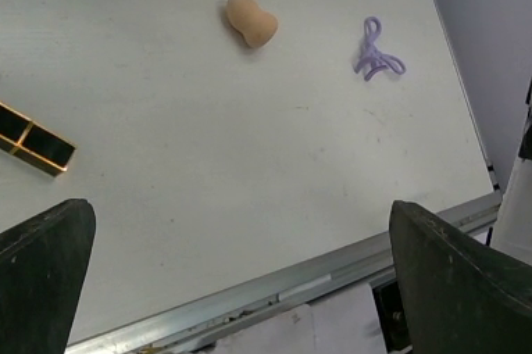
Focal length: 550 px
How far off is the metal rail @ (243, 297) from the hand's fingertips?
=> about 363 mm
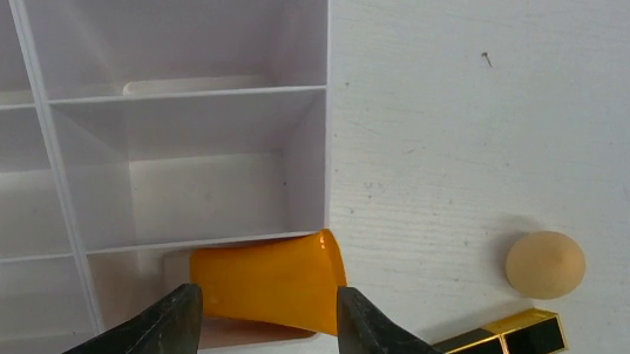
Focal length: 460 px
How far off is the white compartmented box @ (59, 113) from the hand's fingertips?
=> about 95 mm
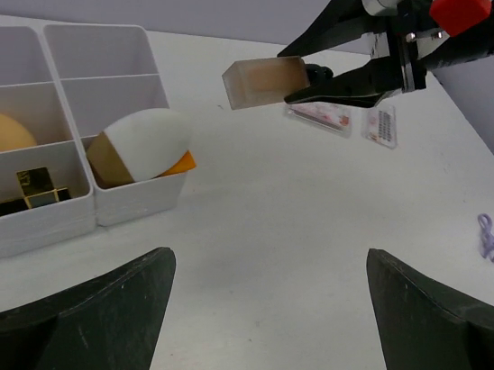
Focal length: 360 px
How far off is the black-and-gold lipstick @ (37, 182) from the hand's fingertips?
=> about 239 mm
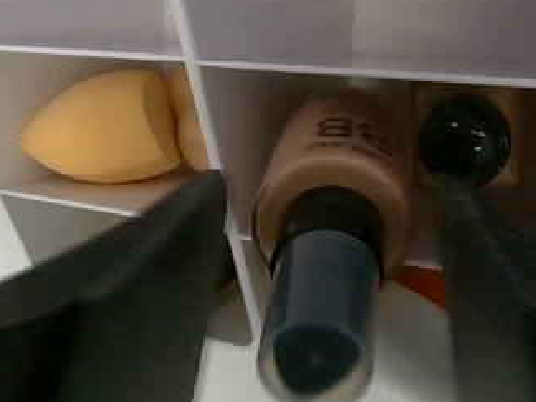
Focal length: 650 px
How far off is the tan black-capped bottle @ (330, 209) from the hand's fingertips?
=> about 19 mm
